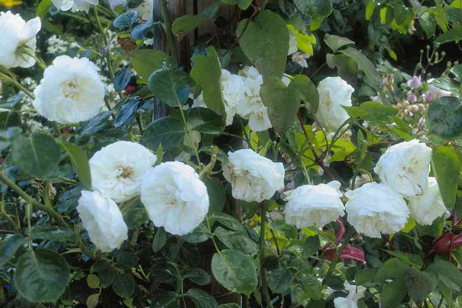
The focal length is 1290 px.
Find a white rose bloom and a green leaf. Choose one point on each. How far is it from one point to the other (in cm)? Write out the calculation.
White rose bloom: at (175, 197), depth ~ 140.2 cm
Green leaf: at (209, 79), depth ~ 148.6 cm
Offset in the image plane ~ 12.8 cm
Depth offset = 148.6 - 140.2 = 8.4 cm
Total distance = sqrt(offset in the image plane**2 + depth offset**2) = sqrt(12.8**2 + 8.4**2) = 15.3 cm
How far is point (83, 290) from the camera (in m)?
1.563
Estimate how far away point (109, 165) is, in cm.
142.7
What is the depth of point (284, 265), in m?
1.598
